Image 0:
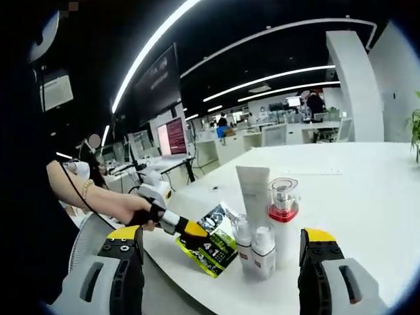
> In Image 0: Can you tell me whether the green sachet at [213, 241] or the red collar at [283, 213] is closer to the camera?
The red collar is in front.
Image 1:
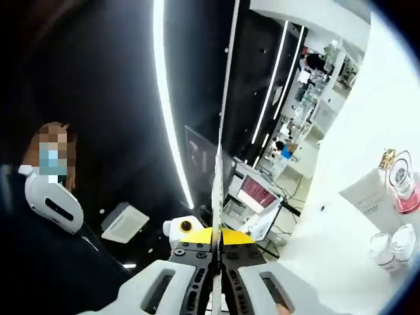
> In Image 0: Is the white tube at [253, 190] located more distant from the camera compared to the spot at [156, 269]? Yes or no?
no
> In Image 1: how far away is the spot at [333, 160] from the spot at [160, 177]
2979 mm or so.
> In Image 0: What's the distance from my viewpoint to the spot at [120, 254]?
59 mm or so.
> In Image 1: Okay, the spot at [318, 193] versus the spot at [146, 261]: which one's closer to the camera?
The spot at [318, 193] is nearer the lens.
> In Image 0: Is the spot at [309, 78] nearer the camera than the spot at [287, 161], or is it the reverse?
The spot at [287, 161] is closer.
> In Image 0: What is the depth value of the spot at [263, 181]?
It's about 186 mm away.
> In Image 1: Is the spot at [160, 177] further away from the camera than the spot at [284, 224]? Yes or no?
yes
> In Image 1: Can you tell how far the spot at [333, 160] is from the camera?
535 mm.
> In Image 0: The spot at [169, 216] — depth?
I'd say 265 mm.
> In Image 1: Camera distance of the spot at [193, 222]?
Roughly 262 mm.
